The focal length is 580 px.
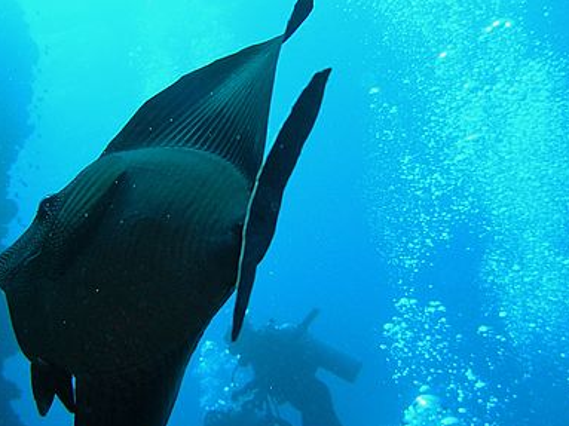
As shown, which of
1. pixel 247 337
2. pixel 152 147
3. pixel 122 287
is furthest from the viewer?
pixel 247 337

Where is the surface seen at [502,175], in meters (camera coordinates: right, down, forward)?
(13.47, -2.32, 35.97)

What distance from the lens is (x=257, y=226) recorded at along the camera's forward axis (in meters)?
0.59

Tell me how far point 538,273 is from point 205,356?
30.2 meters

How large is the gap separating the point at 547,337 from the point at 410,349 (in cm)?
1623

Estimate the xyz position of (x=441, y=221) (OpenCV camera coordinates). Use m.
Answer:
(12.76, 0.68, 47.24)

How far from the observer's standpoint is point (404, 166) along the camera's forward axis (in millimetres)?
43269

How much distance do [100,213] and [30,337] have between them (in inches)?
6.6

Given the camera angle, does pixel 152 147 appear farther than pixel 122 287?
Yes

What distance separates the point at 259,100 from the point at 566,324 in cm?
5399

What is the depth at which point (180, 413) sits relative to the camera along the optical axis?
5732cm

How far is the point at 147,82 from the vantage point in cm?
3725

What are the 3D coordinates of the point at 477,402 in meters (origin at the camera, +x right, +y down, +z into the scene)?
(16.08, 15.74, 48.81)

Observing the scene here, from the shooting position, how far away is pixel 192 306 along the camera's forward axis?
2.17 ft

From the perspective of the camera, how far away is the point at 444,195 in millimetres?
43707

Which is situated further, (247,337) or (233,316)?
(247,337)

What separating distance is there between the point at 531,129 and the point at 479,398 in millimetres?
25825

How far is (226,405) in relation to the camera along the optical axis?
14.9 meters

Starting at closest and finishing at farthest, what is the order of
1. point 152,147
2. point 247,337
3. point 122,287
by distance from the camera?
point 122,287 < point 152,147 < point 247,337

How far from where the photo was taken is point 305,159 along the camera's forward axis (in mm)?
45943

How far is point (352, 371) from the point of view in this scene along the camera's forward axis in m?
14.0

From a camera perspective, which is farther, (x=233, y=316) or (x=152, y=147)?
(x=152, y=147)

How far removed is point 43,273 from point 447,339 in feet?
182
